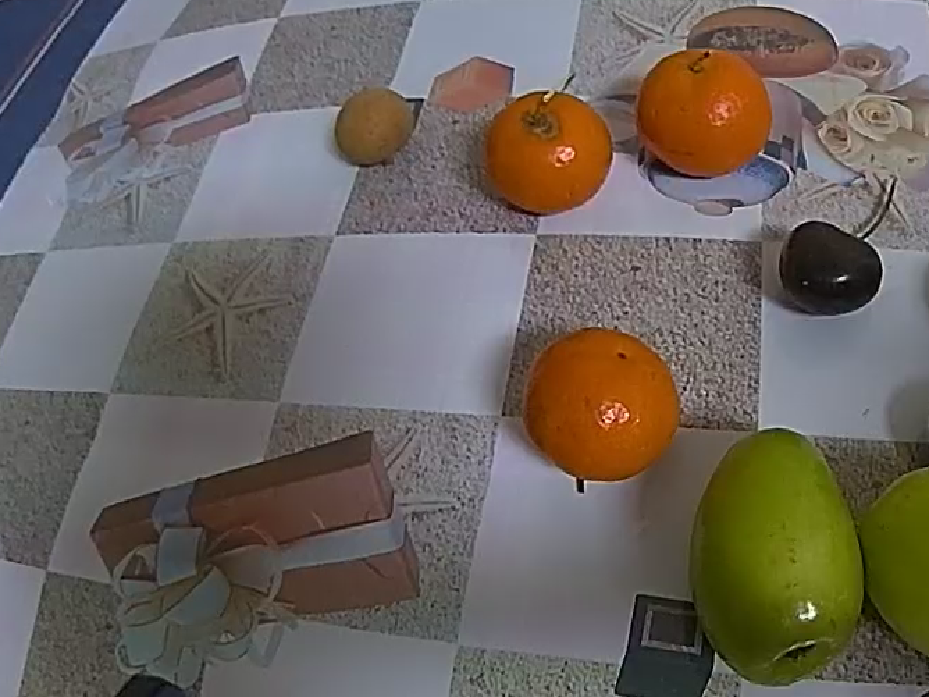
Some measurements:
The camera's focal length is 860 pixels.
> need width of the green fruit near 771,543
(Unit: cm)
Approximately 3.5 cm
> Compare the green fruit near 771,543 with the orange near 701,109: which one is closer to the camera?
The green fruit
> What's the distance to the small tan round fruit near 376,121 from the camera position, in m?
Approximately 0.259 m
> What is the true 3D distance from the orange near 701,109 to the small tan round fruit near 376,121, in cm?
Approximately 10.4 cm
